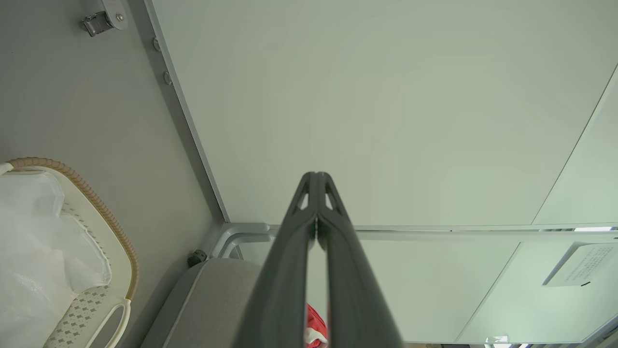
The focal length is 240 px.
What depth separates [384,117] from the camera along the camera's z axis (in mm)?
660

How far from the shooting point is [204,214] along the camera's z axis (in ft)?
3.00

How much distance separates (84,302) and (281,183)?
0.56 meters

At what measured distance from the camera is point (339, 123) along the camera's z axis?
685 millimetres

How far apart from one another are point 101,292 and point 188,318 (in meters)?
0.25

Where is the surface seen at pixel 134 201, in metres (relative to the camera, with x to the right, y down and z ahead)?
(-0.450, 0.093, 0.593)

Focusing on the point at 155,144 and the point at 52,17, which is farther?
the point at 155,144

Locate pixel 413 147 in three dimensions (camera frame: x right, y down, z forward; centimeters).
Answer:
(31.1, -5.6, 70.1)

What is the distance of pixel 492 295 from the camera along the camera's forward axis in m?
1.06

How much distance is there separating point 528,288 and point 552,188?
594mm

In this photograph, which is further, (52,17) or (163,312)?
(163,312)

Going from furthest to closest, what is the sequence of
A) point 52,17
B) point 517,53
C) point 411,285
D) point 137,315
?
point 411,285 → point 137,315 → point 517,53 → point 52,17

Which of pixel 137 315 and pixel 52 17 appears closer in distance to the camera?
pixel 52 17

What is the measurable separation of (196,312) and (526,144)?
101.1 cm

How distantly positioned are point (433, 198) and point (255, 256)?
2.586 ft

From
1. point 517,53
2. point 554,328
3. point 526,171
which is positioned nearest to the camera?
point 517,53

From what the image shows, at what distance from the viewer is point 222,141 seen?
749 millimetres

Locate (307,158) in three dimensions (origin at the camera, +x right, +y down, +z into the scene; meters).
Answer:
(-0.006, -0.023, 0.761)

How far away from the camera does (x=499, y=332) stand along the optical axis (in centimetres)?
126.8

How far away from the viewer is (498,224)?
2.769 feet

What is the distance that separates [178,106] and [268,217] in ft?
1.67

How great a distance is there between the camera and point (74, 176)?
1.059 ft

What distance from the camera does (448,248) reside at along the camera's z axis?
909mm
